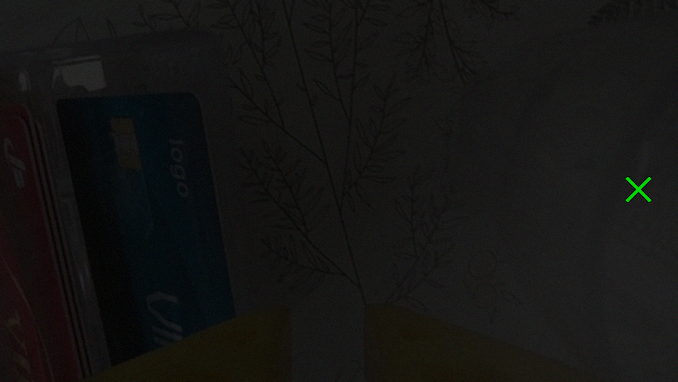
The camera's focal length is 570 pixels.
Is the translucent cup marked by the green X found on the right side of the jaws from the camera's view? Yes
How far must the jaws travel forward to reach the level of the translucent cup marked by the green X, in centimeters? About 8 cm along the axis.
